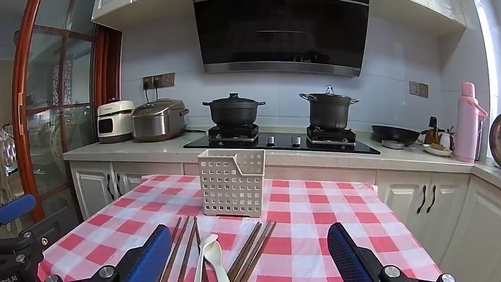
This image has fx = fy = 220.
Looking at the white perforated plastic utensil caddy, how wide is it?
[1] 14.2 centimeters
[2] 9.1 centimeters
[1] 14.2 centimeters
Along the viewing direction, how far away is the rice cooker?
[1] 103.0 centimeters
[2] 349.0 centimeters
[3] 189.6 centimeters
[1] 103.0 centimeters
Between the white ceramic spoon located at (212, 251) and the white perforated plastic utensil caddy, what's closest to the camera?
[1] the white perforated plastic utensil caddy
[2] the white ceramic spoon
[2] the white ceramic spoon
